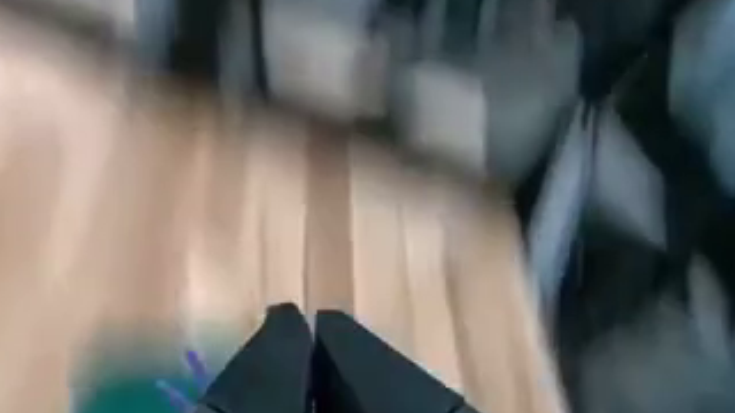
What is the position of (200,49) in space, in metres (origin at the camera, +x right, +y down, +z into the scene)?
(-0.156, -0.147, 0.680)

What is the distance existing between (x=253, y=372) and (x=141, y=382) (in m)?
0.390

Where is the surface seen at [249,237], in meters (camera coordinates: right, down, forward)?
(-0.096, 0.025, 0.587)

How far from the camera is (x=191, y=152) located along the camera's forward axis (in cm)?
62.9

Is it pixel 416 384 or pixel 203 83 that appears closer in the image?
pixel 416 384

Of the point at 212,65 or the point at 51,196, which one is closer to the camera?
the point at 51,196

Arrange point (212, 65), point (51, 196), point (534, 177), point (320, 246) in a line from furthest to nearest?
point (534, 177) > point (212, 65) > point (320, 246) > point (51, 196)

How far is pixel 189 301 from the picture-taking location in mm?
507

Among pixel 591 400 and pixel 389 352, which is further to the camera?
pixel 591 400

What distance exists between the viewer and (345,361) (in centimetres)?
8.5

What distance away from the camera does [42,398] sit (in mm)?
397

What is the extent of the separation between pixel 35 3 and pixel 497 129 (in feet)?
1.589

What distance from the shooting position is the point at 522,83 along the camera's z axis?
72.4 cm

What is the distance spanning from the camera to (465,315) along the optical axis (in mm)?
646

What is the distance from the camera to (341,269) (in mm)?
612

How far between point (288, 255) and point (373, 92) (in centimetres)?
25.2

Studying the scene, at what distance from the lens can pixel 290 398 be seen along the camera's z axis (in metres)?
0.074

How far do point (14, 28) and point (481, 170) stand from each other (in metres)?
0.485

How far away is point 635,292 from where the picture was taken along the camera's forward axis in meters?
0.823

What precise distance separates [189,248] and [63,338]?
0.132 m

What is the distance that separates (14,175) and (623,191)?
596 millimetres

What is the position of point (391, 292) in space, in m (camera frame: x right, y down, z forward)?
(0.017, 0.071, 0.621)

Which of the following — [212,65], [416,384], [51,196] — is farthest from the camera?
[212,65]
